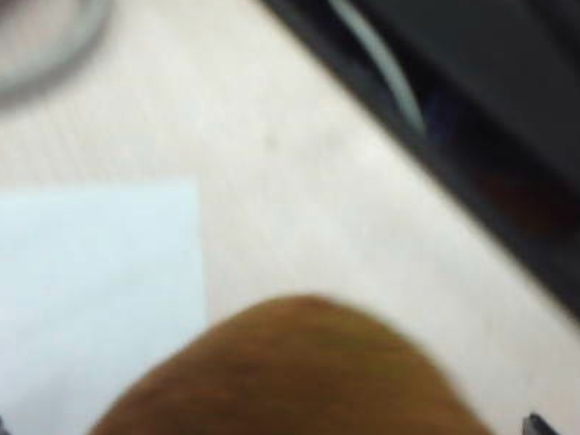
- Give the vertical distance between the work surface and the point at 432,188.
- 0.0 cm
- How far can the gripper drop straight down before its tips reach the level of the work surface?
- 3.4 cm
